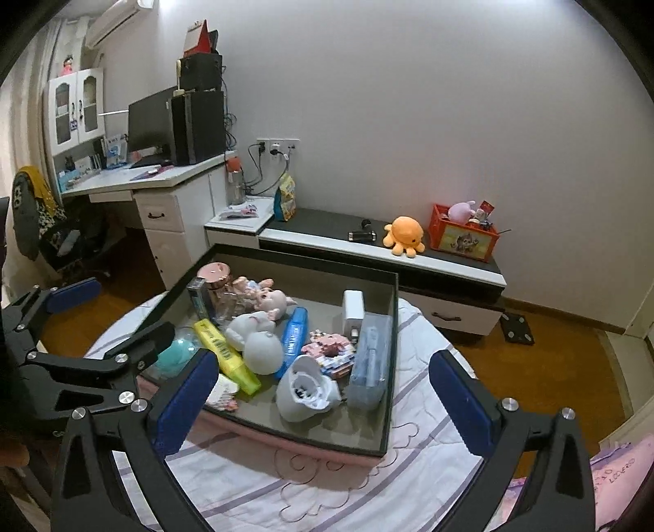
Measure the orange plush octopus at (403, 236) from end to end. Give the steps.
Actual size ≈ 15.3 cm
Edges: (386, 235), (421, 238)
Apparent size = √((421 − 386)² + (238 − 235)²) = 35 px
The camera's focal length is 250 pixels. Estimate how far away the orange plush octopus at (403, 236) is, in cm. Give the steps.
Distance = focal length × actual size / apparent size = 250 × 15.3 / 35 = 109.3 cm
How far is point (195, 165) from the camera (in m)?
0.981
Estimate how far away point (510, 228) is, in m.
1.117
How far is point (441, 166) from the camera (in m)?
1.054
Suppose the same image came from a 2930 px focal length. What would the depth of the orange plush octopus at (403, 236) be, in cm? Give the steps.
Distance = focal length × actual size / apparent size = 2930 × 15.3 / 35 = 1280.8 cm
